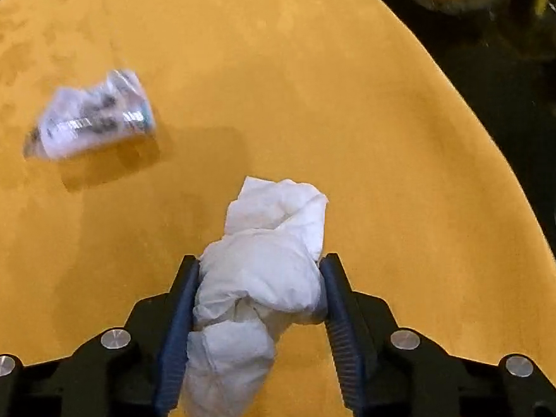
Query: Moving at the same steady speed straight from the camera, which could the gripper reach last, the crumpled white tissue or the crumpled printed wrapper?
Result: the crumpled printed wrapper
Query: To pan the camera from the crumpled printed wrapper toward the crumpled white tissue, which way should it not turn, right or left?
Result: left
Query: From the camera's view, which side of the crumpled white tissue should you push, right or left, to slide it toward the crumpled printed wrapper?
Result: right
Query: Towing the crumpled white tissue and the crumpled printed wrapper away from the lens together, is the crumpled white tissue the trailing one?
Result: yes
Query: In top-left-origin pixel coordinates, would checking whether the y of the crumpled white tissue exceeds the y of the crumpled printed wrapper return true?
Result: yes
